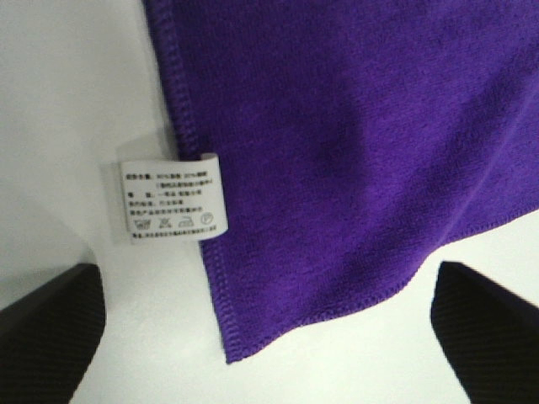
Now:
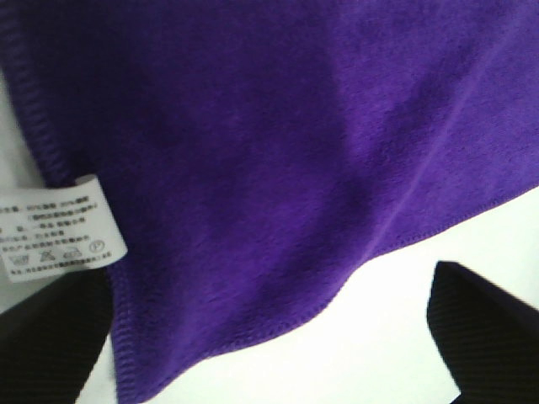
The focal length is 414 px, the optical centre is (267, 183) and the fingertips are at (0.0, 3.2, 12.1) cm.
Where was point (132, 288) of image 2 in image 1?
[227, 261]
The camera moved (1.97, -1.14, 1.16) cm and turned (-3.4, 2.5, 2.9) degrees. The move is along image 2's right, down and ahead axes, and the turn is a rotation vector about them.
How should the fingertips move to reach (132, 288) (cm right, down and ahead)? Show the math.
In image 1: (227, 261)
Lens distortion: small
Without the rotation = (227, 261) rotated by (3.4, -2.5, -2.9) degrees = (213, 239)
Disparity in x = 213 - 132 = 81 px
Pixels from centre = 213 - 267 = -54 px
Depth = (focal length × move right - pixels from centre × move ahead) / disparity = (414 × 1.97 - (-54) × 1.16) / 81 = (815.58 - (-62.64)) / 81 = 878.22 / 81 = 10.8 cm
Right of the camera = (x - centre x) × depth / focal length = (132 - 267) × 10.8 / 414 = -3.5 cm
Down from the camera = (y - centre y) × depth / focal length = (288 - 183) × 10.8 / 414 = 2.7 cm
From the fingertips = (right, down, depth) - fingertips = (-3.5, 2.7, 10.8) - (0.0, 3.2, 12.1) = (-3.5, -0.5, -1.3) cm
Is that point where the fingertips would close? maybe
